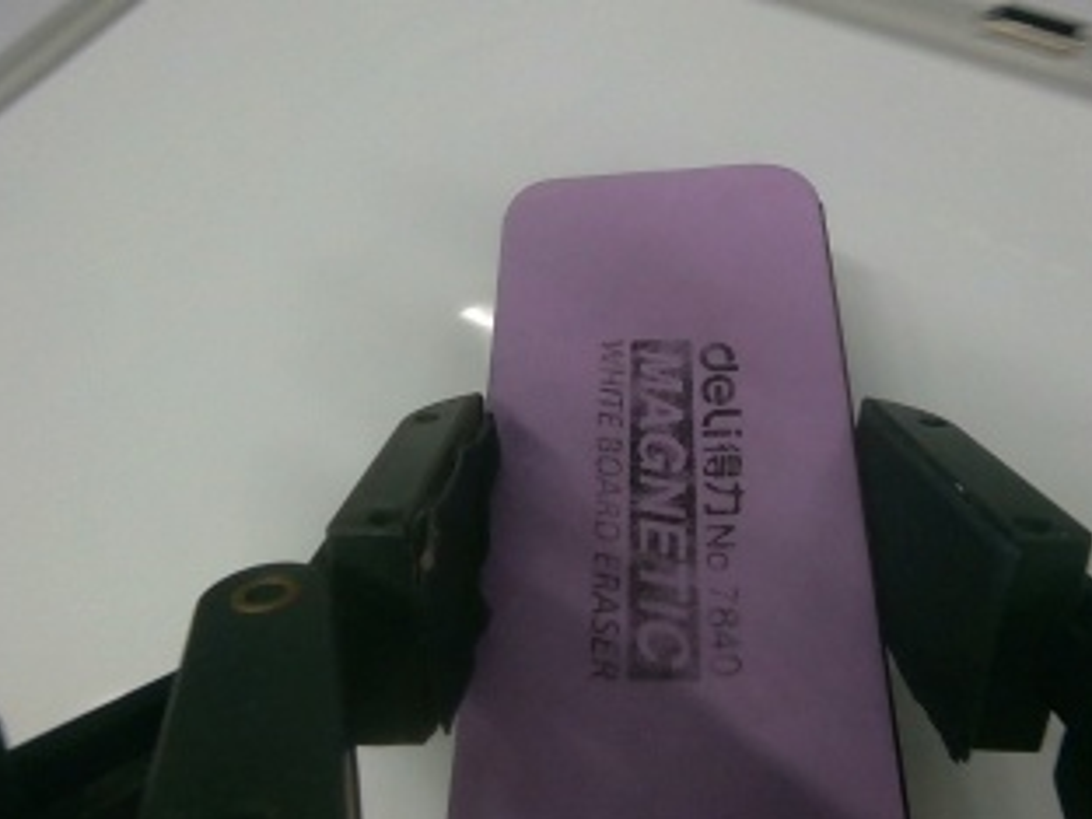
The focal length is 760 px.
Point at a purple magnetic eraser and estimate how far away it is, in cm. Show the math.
Location: (673, 708)
Edge pixels: (495, 504), (859, 504)
Apparent size = 859 - 495 = 364 px
Actual size ≈ 4.1 cm
Distance = focal length · actual size / apparent size = 760 · 4.1 / 364 = 8.6 cm
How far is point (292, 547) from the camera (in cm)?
13.4
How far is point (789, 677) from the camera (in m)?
0.078
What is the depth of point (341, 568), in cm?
6.8
